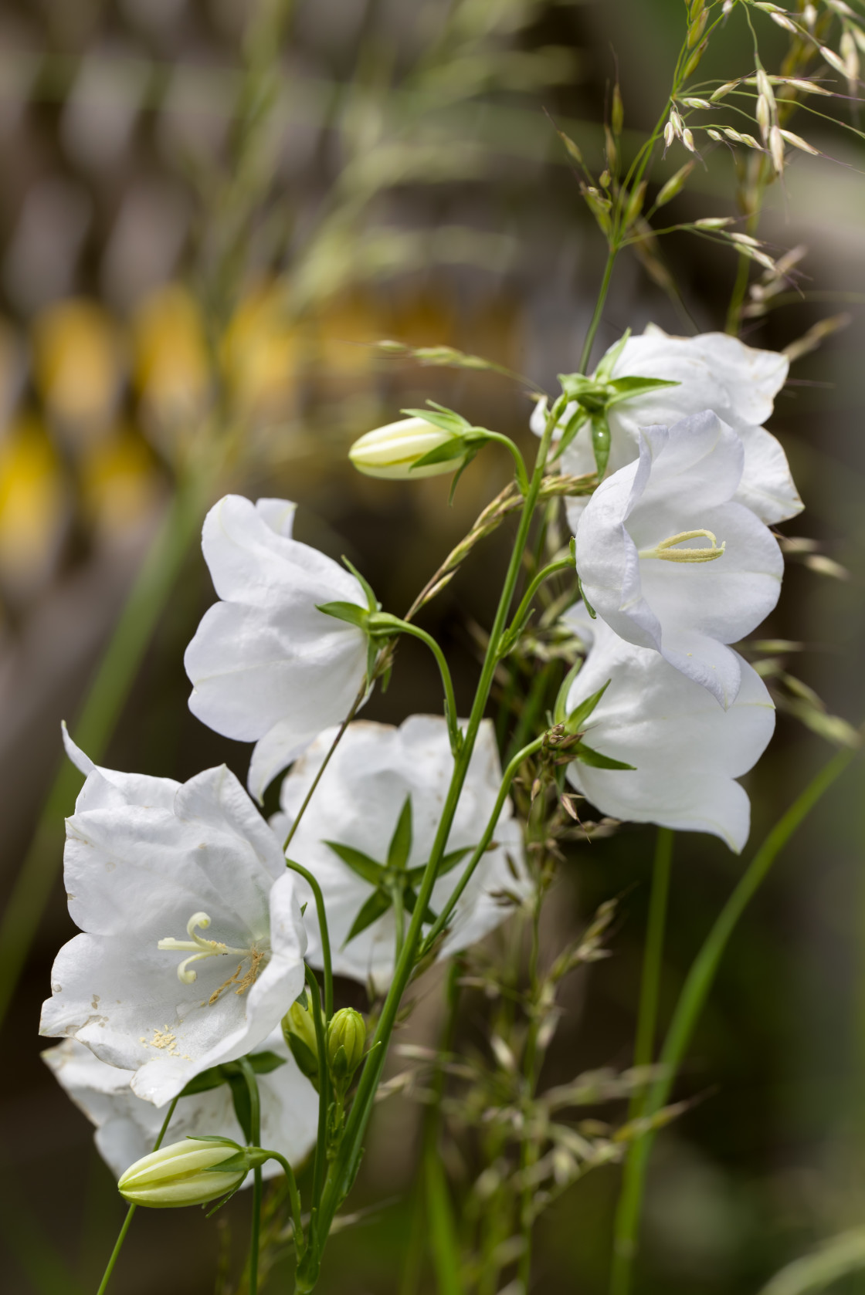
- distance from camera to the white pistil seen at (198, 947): 0.204 metres
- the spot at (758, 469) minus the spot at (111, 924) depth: 0.031 metres
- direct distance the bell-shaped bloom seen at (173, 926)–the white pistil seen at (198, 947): 0.007 metres
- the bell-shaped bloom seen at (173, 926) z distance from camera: 0.208 metres
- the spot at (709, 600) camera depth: 0.211 metres
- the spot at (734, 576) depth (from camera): 0.212 metres
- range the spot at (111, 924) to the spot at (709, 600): 0.097 metres
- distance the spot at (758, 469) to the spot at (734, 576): 0.027 metres
